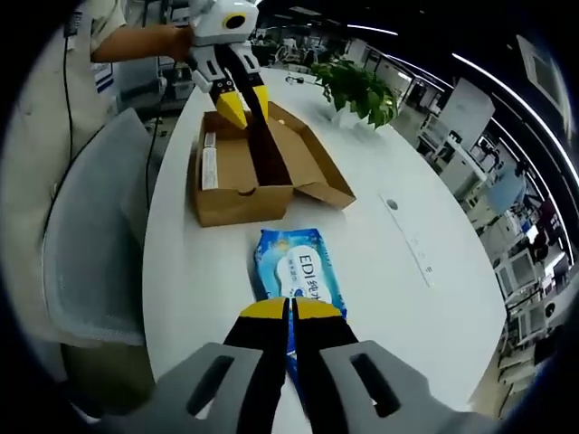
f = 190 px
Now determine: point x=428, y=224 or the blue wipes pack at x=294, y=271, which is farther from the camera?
Point x=428, y=224

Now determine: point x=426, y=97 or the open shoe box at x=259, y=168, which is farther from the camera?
Point x=426, y=97

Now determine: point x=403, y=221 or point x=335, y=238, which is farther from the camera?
Point x=403, y=221

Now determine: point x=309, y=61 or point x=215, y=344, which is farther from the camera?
Point x=309, y=61

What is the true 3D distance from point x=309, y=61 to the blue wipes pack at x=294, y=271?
Around 631.6 cm

